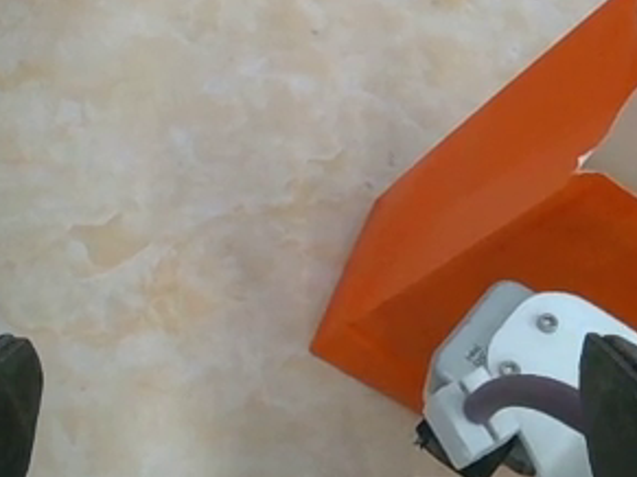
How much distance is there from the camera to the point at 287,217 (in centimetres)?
56.4

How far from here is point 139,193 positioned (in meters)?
0.535

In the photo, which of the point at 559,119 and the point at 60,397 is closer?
the point at 559,119

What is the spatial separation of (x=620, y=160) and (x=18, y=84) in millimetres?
327

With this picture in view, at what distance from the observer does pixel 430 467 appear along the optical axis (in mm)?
542

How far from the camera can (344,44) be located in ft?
2.040

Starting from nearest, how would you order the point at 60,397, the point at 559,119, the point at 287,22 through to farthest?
1. the point at 559,119
2. the point at 60,397
3. the point at 287,22

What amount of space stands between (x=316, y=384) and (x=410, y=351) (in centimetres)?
7.9

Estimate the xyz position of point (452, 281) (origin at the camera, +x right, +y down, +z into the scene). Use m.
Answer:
(0.056, 0.018, 0.403)

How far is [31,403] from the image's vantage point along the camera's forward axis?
146 mm

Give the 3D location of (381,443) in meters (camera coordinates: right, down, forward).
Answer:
(0.036, 0.116, 0.537)

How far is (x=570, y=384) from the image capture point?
0.261 meters

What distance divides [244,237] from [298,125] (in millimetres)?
85

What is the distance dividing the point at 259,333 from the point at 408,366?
0.292 ft

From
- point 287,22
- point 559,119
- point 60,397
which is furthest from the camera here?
point 287,22

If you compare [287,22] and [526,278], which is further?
[287,22]

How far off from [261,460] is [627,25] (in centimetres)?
29.4

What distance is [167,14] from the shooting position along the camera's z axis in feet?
1.907

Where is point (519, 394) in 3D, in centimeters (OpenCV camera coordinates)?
(5.3, 4.1, 24.9)

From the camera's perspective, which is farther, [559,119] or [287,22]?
[287,22]

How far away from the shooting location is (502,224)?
35.4 cm

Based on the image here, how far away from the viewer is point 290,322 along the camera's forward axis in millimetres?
542

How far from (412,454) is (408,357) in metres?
0.084
